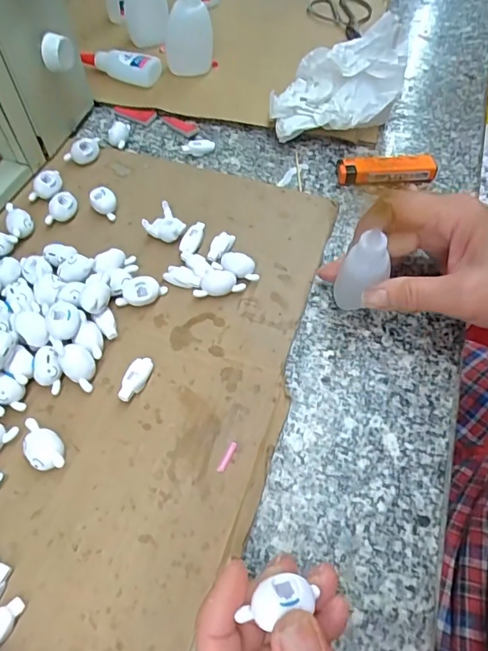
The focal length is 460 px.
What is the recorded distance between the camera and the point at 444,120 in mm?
441

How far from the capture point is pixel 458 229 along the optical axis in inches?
10.62

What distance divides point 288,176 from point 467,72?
0.26 metres

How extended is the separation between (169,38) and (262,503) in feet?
1.41

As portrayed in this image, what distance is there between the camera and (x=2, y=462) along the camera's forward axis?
0.845 feet

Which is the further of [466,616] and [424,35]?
[424,35]

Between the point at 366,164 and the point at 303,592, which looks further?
the point at 366,164

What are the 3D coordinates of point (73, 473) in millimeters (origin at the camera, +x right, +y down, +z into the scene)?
(-94, 82, 256)

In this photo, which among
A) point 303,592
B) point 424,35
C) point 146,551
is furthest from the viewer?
point 424,35

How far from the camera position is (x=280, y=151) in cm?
41.4

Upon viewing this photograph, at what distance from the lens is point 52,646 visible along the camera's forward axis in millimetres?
212

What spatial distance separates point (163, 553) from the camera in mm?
234

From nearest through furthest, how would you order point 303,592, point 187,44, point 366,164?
1. point 303,592
2. point 366,164
3. point 187,44

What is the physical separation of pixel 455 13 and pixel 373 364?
51.6cm

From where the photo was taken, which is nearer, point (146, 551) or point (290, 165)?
point (146, 551)

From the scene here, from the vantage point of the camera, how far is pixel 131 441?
0.27 metres

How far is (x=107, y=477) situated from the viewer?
25.5cm

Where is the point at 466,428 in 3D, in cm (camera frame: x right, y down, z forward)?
(18.6, 8.6, 38.7)

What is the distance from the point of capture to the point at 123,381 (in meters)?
0.27

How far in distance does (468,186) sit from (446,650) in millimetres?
336

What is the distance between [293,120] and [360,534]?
1.080 feet

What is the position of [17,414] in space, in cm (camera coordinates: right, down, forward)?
(-13.2, 5.2, 26.9)

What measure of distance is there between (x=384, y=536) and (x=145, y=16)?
0.51 m
